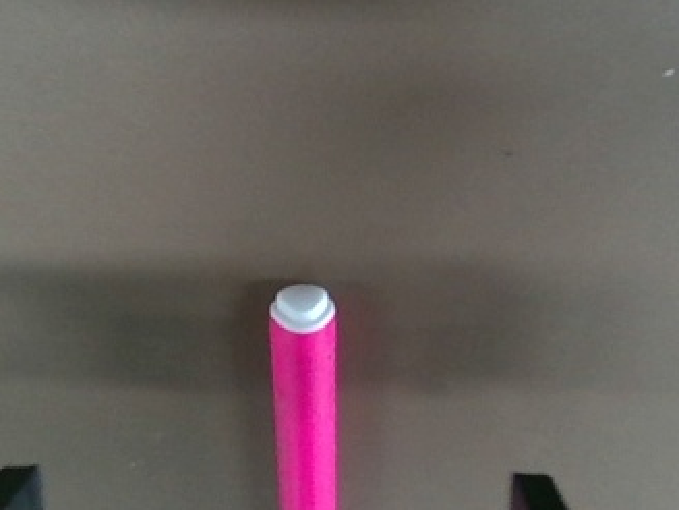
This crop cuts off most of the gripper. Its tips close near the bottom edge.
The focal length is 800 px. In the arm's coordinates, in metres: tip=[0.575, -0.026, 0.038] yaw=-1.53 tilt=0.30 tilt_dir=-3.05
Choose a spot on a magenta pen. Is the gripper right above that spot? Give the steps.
Magenta pen: pixel (301, 309)
Going straight down, the gripper lands at: (287, 388)
Gap right in the image: about 0.004 m
Gap up in the image: about 0.020 m
Image right, in the arm's axes = (cos(yaw), sin(yaw)) = (cos(-1.53), sin(-1.53)) = (0.041, -0.999)
Image up, in the arm's axes = (-sin(yaw), cos(yaw)) = (0.999, 0.041)
Move = gap right * image right + gap up * image up = 0.004 * (0.041, -0.999) + 0.020 * (0.999, 0.041) = (0.020, -0.003) m
New position = tip + move = (0.575, -0.026) + (0.020, -0.003) = (0.595, -0.029) m
Length of the move = sqrt(0.020^2 + (-0.003)^2) = 0.02022 m
Lined up (within 0.02 m)? 0.02022 >= 0.02, so no
